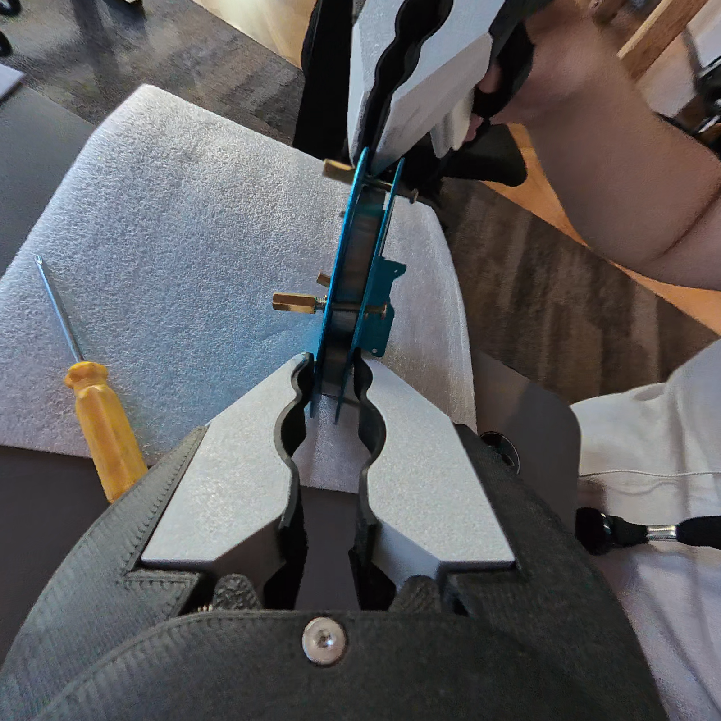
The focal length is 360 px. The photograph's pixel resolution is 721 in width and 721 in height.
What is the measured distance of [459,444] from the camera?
8.9cm

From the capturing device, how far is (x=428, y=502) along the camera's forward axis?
0.07 metres

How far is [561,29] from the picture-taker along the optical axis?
0.755 ft

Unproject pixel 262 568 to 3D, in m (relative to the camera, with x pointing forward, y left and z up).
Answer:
(0.067, 0.020, -0.042)

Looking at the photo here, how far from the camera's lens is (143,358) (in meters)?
0.19

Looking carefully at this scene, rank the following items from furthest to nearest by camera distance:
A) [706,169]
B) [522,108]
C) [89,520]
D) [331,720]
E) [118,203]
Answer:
1. [706,169]
2. [522,108]
3. [118,203]
4. [89,520]
5. [331,720]

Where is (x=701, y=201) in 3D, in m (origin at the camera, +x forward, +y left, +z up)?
(0.318, -0.264, 0.121)

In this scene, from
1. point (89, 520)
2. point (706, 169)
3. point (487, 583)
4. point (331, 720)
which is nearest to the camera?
point (331, 720)

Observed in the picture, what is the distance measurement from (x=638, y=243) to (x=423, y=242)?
0.19 metres

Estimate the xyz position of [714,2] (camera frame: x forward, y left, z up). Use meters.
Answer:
(3.846, -3.178, 3.200)

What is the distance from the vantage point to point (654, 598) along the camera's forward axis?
0.23 meters

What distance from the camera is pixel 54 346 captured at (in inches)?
6.83

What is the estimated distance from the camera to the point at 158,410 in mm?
177

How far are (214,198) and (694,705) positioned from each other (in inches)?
17.48

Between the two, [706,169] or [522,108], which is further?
[706,169]

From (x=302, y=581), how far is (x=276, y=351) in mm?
126

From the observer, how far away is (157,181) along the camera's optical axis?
0.811 ft

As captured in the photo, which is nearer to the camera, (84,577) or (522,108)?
(84,577)

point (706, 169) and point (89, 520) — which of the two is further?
point (706, 169)

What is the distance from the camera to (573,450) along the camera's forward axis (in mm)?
270

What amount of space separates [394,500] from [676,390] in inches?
12.86

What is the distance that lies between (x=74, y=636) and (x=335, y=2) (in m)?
0.64

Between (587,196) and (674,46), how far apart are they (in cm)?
547.2
